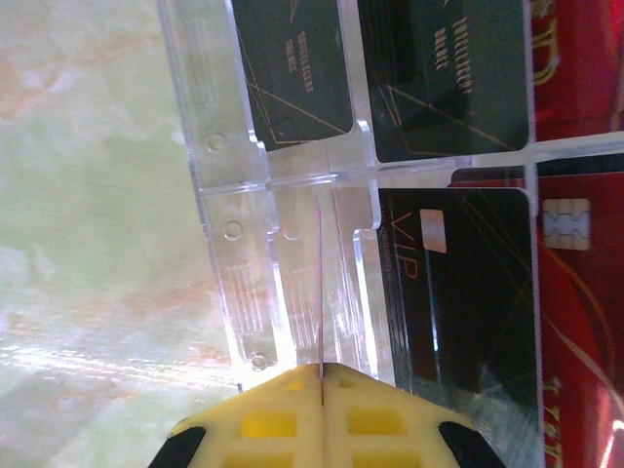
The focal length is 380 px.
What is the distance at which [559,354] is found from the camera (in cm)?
8.8

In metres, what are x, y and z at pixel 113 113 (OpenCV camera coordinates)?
(-0.080, -0.048, 0.150)

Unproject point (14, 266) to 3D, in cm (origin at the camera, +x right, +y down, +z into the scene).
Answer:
(-12.5, 1.3, 15.6)

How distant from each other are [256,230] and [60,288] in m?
0.086

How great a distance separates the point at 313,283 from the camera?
16.9cm

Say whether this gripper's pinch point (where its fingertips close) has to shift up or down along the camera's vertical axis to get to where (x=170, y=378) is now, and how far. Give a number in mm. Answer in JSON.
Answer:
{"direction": "down", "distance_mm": 29}

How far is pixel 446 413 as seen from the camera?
2.62 inches

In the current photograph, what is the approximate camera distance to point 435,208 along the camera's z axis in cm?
9.9

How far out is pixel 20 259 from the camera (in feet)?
0.511

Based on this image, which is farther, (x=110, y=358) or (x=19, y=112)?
(x=110, y=358)

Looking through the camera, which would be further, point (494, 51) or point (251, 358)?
point (251, 358)

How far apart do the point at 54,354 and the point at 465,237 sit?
0.175 metres

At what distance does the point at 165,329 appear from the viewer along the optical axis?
16.8 cm

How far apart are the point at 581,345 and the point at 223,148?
136 millimetres

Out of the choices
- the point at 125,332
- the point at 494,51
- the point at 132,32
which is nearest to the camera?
the point at 494,51

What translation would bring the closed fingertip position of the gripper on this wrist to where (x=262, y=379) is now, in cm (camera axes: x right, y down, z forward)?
(-2.6, 3.1, 8.4)

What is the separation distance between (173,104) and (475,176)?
0.120 m

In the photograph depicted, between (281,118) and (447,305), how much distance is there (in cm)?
7.1

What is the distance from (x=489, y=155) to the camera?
8.4cm

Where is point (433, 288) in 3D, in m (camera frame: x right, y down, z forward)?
(0.033, 0.015, 0.106)

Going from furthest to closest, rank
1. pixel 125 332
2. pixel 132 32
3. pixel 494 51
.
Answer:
1. pixel 125 332
2. pixel 132 32
3. pixel 494 51

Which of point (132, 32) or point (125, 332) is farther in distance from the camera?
point (125, 332)

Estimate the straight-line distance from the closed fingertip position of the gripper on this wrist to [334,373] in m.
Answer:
0.011

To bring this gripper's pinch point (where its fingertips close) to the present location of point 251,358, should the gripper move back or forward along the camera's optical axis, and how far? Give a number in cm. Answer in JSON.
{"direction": "forward", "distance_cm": 8.2}

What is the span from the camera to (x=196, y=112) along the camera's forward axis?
0.153 metres

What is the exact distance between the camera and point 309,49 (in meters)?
0.096

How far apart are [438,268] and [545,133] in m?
0.042
